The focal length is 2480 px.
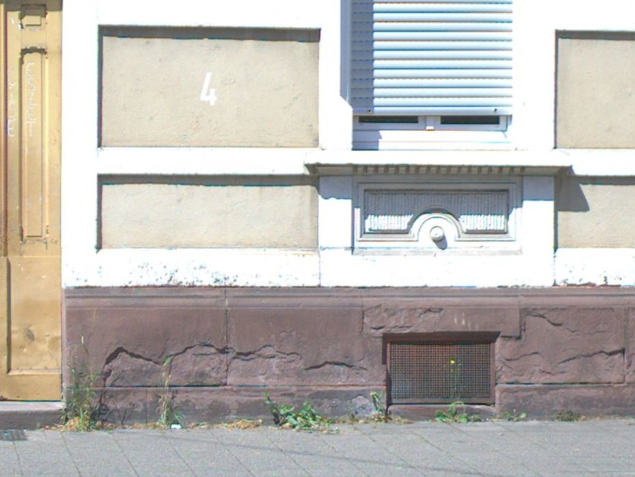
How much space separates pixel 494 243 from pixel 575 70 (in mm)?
1210

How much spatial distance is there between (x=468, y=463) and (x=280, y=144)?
2780 mm

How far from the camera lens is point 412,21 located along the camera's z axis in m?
15.8

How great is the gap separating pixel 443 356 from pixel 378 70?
1850mm

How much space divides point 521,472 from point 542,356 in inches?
89.1

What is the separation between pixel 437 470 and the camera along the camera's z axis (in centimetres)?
1348

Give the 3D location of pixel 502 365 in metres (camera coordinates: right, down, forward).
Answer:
(1.16, 0.79, 15.69)

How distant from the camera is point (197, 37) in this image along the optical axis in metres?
15.4

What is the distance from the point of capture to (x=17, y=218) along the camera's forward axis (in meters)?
15.6

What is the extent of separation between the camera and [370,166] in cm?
1548

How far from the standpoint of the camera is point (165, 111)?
50.6 ft

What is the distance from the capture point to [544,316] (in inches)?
615

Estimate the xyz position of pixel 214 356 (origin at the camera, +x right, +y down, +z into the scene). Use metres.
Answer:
(-0.63, 0.72, 15.36)

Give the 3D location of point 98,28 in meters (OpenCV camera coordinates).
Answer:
(-1.36, -1.29, 15.37)

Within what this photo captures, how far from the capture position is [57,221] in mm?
15614

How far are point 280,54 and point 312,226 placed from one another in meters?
1.09

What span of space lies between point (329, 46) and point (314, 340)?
184cm

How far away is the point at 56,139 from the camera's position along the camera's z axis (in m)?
15.6
